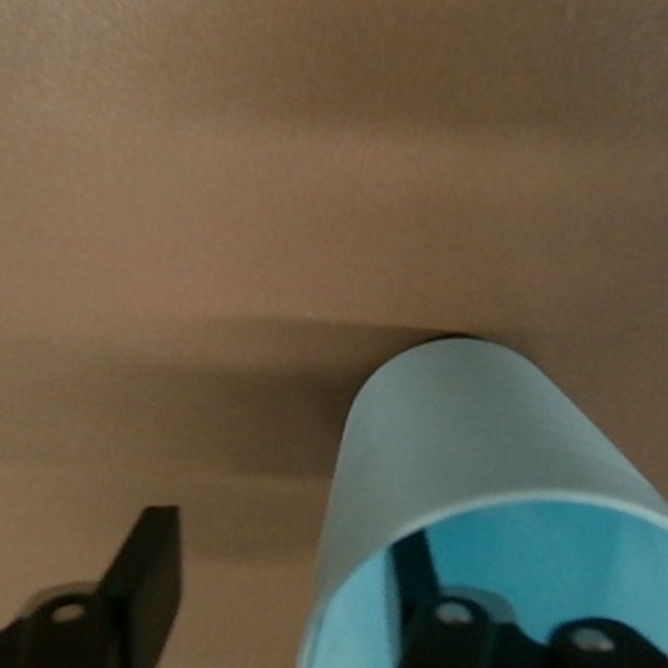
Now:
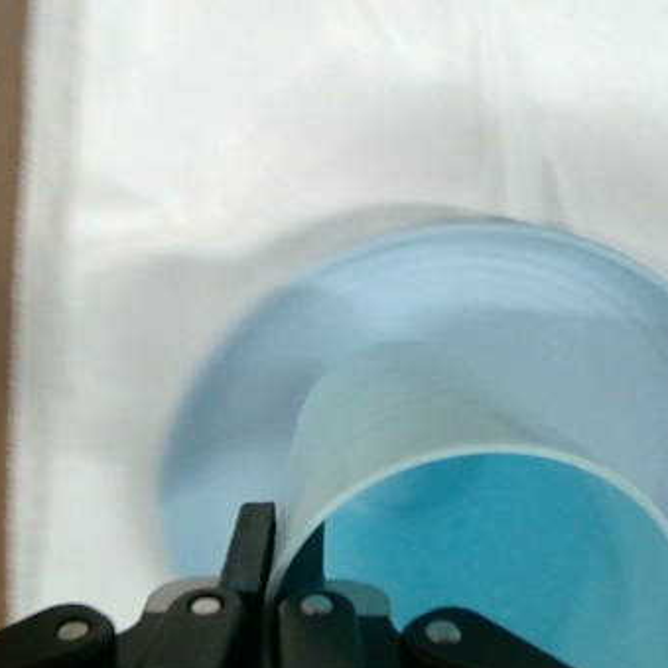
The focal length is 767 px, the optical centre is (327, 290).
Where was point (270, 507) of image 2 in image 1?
on the gripper
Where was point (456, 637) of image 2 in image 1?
on the gripper
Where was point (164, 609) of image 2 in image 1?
on the gripper
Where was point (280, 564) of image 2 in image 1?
on the gripper
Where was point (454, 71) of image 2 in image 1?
out of view
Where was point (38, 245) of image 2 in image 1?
out of view
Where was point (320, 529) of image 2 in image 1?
on the gripper
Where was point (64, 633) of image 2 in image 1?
on the gripper
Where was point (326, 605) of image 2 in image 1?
on the gripper
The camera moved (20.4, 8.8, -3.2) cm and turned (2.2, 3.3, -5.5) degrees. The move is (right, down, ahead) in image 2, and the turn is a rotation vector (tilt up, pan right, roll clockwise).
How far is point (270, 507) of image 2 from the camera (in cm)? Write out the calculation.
Match in image 1: it moves with the camera, so can't triangulate
Estimated depth ~ 16.0 cm
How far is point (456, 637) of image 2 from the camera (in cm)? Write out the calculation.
Match in image 1: it moves with the camera, so can't triangulate
Estimated depth ~ 10.8 cm
